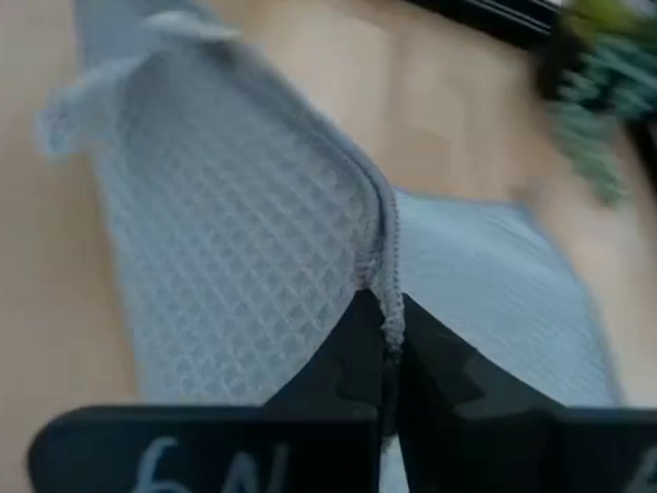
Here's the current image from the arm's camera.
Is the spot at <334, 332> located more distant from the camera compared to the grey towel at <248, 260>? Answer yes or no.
no
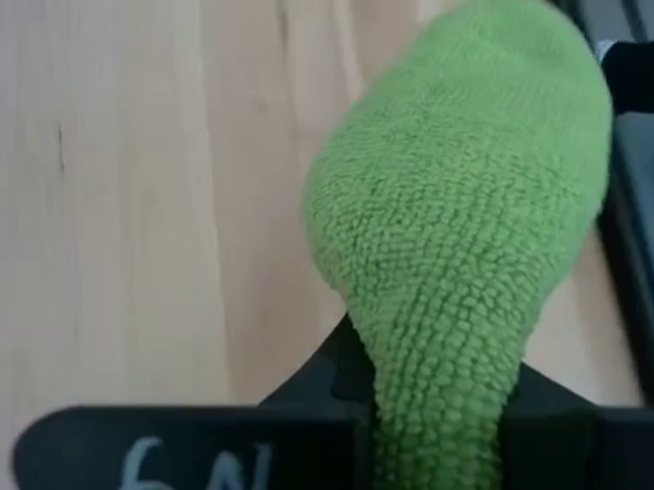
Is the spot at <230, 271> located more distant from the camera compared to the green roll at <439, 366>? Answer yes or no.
yes
